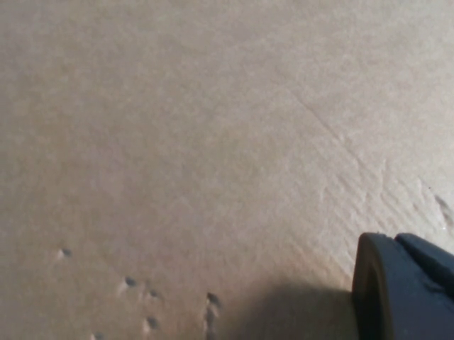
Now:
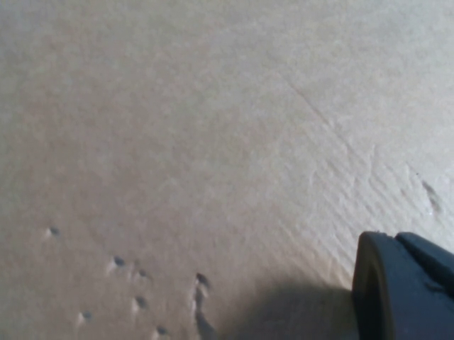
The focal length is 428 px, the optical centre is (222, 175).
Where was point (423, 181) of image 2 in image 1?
[435, 195]
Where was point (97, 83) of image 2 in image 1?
[108, 104]
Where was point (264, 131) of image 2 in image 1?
[274, 147]
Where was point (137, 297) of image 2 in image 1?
[149, 317]
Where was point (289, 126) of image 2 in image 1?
[299, 142]
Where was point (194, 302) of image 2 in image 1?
[205, 322]
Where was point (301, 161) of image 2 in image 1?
[312, 177]
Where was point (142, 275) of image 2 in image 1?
[153, 295]
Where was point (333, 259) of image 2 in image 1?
[346, 277]
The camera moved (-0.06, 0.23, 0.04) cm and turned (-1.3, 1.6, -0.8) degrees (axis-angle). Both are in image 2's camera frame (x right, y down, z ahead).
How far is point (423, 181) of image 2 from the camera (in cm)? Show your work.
Match in image 1: (435, 195)
Lens distortion: small
Corrected for the turn = (435, 195) rotated by (1.3, -1.6, 0.8) degrees = (420, 188)
Disparity in y = 188 - 181 = 7 px, too small to triangulate
Estimated depth: about 14.0 cm
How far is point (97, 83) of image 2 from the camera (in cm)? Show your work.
Match in image 1: (108, 104)
Lens distortion: small
Corrected for the turn = (108, 104) rotated by (1.3, -1.6, 0.8) degrees = (96, 92)
Disparity in y = 92 - 83 = 9 px, too small to triangulate
Estimated depth: about 12.3 cm
